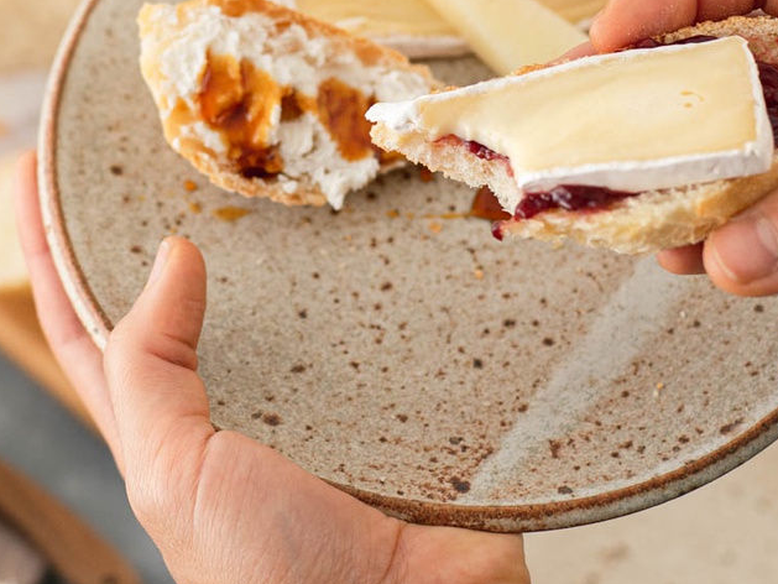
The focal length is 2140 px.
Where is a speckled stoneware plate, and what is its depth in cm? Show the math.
Pixel: (408, 255)
Edges: (85, 8), (713, 476)
Size in pixels = √((713 - 85)² + (476 - 8)²) = 783 px
Real size ≈ 19.1 cm
Distance from the camera = focal length × real size / size in pixels = 2140 × 19.1 / 783 = 52.2 cm
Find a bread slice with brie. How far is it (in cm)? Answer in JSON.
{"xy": [641, 134], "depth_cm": 46.4}
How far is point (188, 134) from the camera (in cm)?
51.9
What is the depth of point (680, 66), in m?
0.471
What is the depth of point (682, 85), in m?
0.469
